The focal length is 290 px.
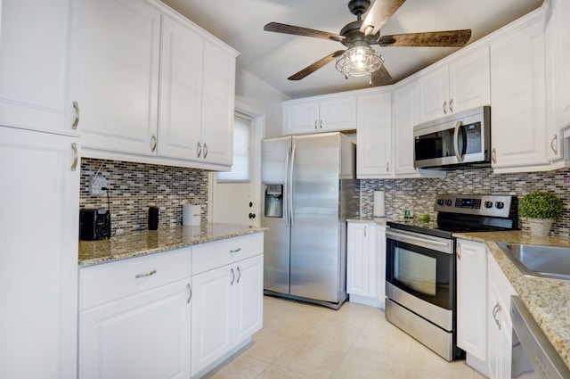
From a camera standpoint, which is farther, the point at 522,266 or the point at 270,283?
the point at 270,283

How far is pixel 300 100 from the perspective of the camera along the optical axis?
3.59m

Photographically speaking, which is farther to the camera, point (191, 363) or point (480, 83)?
point (480, 83)

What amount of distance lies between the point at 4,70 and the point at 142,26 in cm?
90

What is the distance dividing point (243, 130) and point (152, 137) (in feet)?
5.10

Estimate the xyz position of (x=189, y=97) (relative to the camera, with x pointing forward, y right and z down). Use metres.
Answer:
(1.99, -0.65, -0.63)

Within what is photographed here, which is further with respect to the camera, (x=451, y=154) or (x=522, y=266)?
(x=451, y=154)

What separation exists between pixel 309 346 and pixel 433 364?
873 mm

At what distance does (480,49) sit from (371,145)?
1262mm

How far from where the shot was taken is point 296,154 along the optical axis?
3.10 meters

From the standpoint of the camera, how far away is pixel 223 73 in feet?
7.43

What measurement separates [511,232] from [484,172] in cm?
65

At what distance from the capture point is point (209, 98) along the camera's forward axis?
2.15 m

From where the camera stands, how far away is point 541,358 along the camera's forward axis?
0.70 meters

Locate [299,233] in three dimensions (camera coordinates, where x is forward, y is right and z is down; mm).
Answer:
(3090, 156, 463)

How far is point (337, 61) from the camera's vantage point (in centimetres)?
195

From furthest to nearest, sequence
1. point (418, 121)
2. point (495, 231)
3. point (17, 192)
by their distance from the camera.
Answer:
point (418, 121)
point (495, 231)
point (17, 192)

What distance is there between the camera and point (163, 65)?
5.96 ft

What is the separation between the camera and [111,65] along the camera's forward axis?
156 centimetres

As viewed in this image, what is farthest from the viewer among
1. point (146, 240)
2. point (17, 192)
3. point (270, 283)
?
point (270, 283)

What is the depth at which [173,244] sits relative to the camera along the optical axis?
5.04 ft

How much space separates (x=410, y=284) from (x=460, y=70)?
5.93 feet

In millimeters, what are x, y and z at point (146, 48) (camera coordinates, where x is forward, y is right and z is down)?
(1721, -818, -831)
